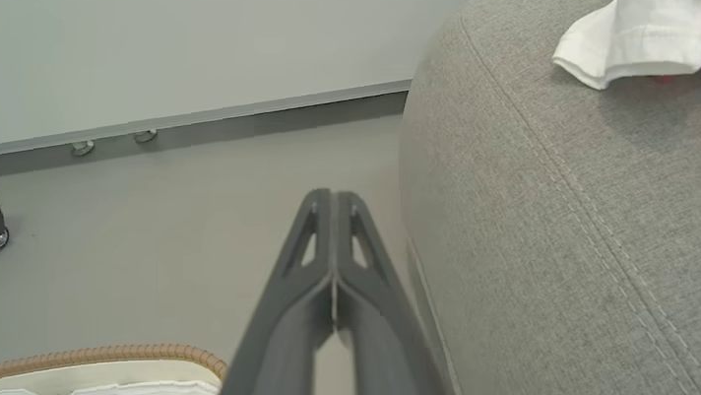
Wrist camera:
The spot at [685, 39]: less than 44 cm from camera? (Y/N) Y
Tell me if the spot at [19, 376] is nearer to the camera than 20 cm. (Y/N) N
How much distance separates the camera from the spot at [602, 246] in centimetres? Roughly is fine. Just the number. 22
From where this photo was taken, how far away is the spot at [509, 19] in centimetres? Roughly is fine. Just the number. 33
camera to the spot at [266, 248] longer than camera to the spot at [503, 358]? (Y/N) Y
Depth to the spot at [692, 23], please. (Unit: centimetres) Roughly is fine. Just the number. 20
